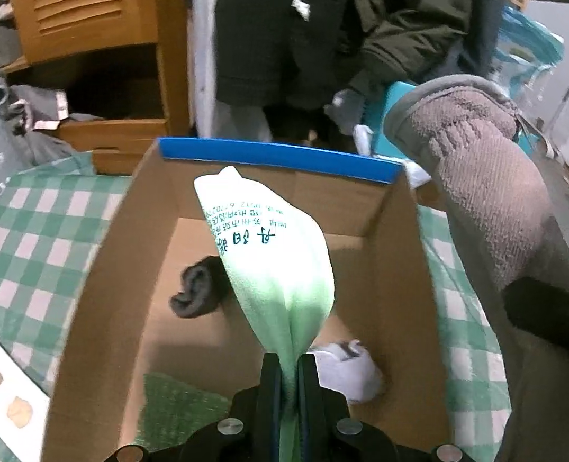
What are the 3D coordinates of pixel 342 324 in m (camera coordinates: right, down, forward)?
(0.056, 0.088, 0.296)

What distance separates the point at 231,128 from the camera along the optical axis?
29.19 inches

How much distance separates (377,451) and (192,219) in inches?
13.01

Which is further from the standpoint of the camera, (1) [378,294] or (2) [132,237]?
(1) [378,294]

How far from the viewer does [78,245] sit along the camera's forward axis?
0.332 meters

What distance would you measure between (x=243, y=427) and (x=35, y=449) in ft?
0.940

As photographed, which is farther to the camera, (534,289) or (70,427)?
(70,427)

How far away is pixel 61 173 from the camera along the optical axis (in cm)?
41.0

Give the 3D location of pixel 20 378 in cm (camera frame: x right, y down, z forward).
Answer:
(-27.1, 13.6, 22.2)

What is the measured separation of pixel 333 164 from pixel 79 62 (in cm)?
91.1

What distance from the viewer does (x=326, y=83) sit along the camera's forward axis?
547mm

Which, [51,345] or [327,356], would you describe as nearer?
[327,356]

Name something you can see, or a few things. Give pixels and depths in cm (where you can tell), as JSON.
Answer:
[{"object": "white sock", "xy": [345, 372], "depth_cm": 22.4}, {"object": "dark sock", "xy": [197, 288], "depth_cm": 26.9}, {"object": "light green cloth", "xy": [282, 266], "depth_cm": 13.0}, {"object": "open cardboard box", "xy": [414, 304], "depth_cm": 21.3}, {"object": "white phone", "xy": [7, 404]}]

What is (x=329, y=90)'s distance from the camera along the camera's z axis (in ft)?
1.842

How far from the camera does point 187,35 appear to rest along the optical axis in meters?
0.607

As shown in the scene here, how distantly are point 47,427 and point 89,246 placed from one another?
24.8 cm

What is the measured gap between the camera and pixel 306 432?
7.3cm

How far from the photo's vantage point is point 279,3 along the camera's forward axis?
17.33 inches
